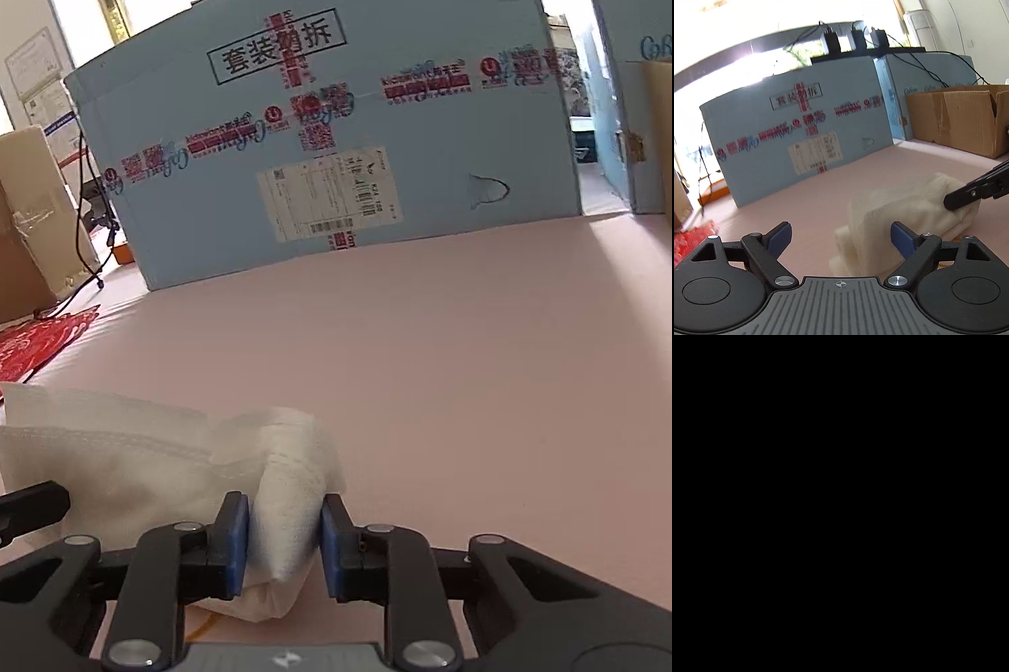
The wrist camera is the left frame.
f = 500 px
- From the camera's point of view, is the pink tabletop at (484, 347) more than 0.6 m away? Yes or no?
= No.
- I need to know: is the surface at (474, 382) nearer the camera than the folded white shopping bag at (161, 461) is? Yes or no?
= No.
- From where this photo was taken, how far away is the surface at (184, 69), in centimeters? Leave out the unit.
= 42.5
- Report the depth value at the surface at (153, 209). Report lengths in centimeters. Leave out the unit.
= 50.6
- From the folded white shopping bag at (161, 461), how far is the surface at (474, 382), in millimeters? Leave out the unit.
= 159
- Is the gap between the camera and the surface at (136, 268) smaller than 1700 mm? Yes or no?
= Yes.
